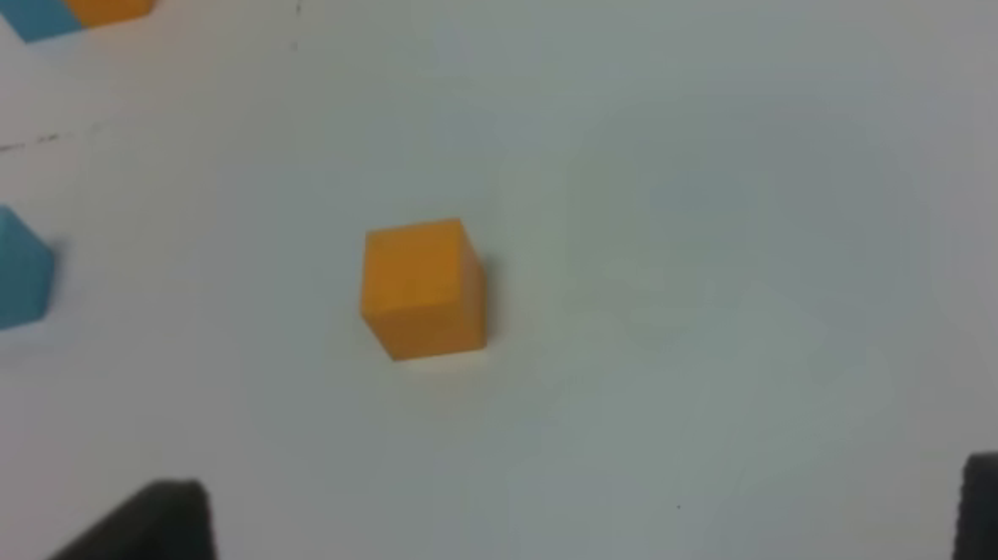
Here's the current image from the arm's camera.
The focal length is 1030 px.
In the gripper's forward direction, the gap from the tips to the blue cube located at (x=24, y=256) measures 28 cm.
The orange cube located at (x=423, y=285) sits 23 cm from the gripper's fingertips.
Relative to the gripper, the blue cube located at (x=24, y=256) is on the left.
